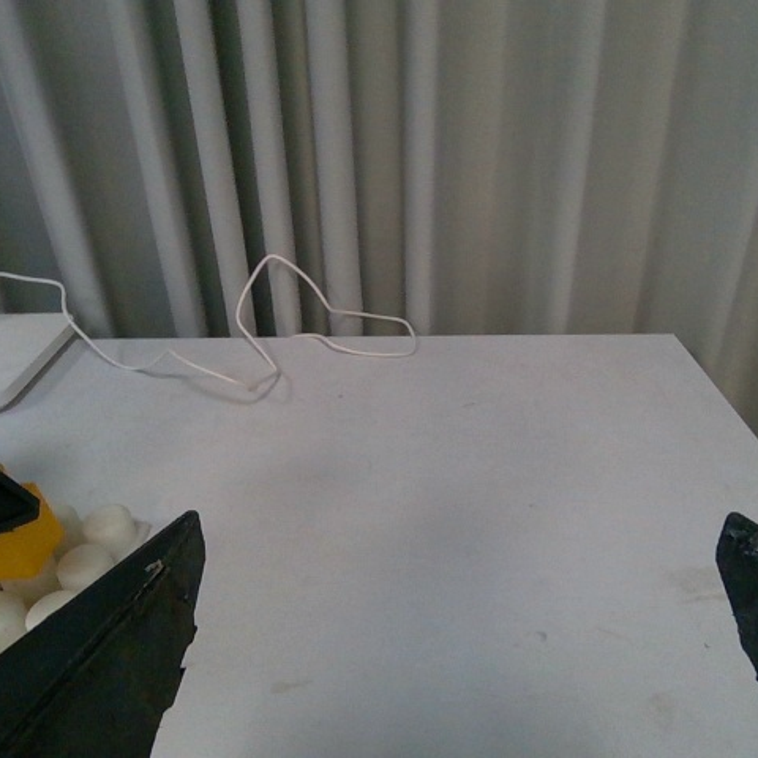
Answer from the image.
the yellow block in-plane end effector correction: Left 19.2 centimetres and down 15.0 centimetres
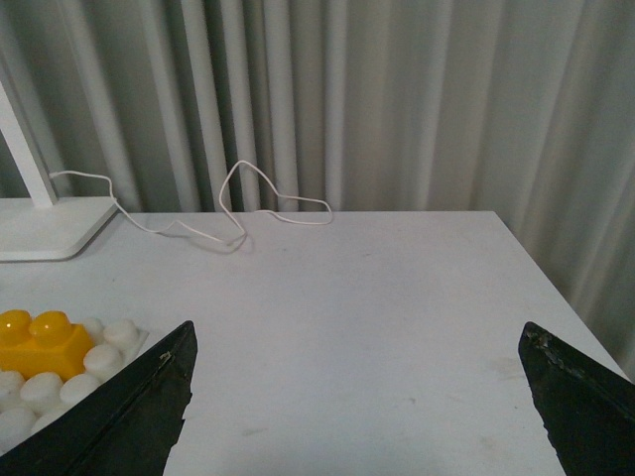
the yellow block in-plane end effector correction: Left 21.5 centimetres and down 14.4 centimetres
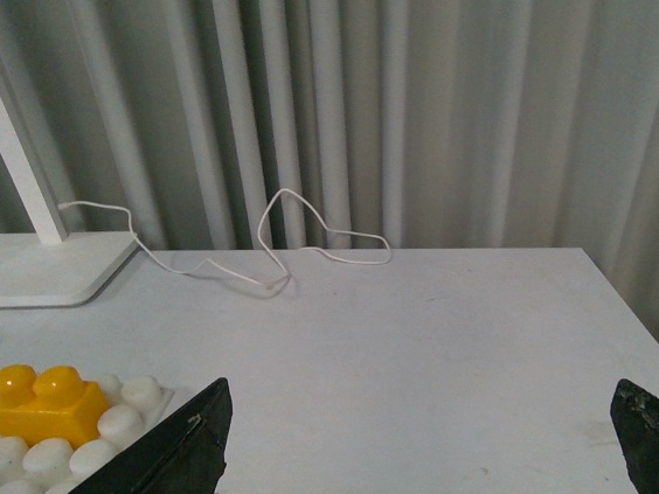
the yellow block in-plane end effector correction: Left 21.7 centimetres and down 14.6 centimetres
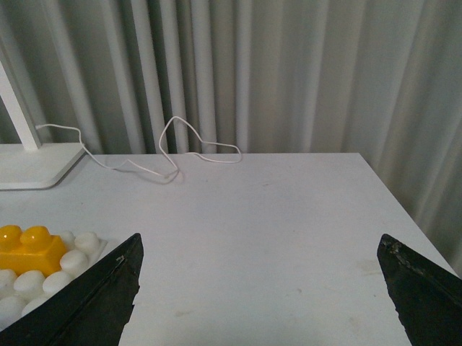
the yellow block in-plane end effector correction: Left 22.1 centimetres and down 14.6 centimetres
